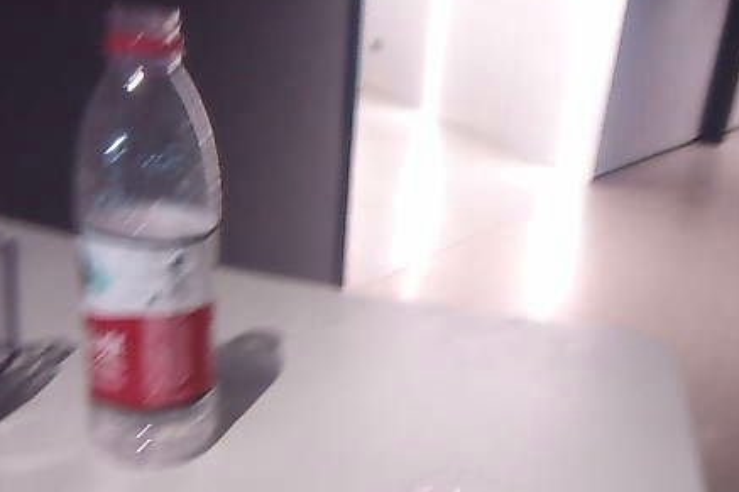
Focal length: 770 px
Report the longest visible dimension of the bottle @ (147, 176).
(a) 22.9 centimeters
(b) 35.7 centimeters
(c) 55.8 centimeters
(a) 22.9 centimeters
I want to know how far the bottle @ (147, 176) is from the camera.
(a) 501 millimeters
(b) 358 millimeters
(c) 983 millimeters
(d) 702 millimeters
(b) 358 millimeters
